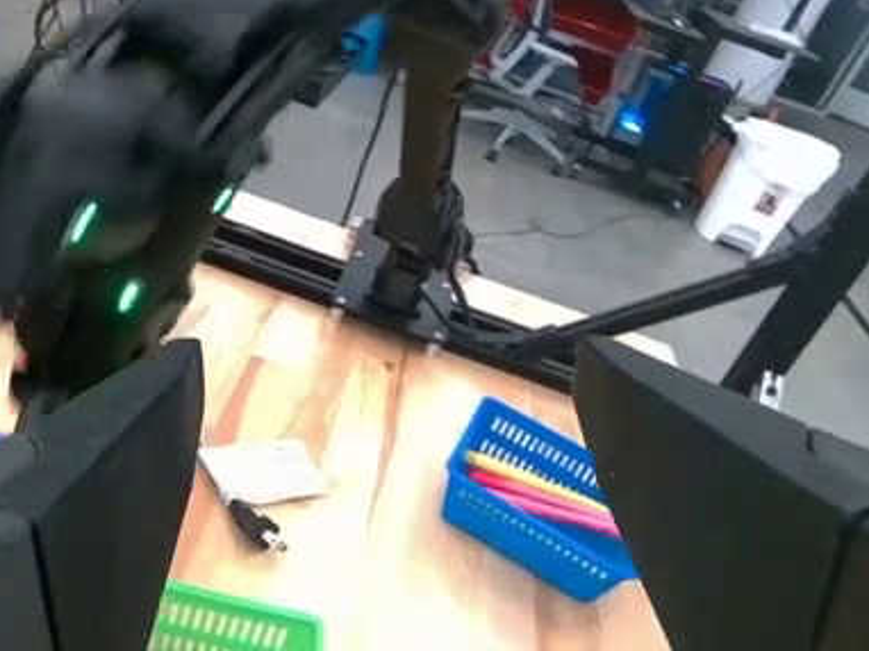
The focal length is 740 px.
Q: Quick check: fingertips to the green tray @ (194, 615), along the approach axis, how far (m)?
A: 0.225 meters
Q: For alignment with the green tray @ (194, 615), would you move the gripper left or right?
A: left
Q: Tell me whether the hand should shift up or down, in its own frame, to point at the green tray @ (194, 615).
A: down
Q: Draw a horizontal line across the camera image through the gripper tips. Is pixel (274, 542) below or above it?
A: below
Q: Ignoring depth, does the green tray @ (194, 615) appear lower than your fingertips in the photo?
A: yes
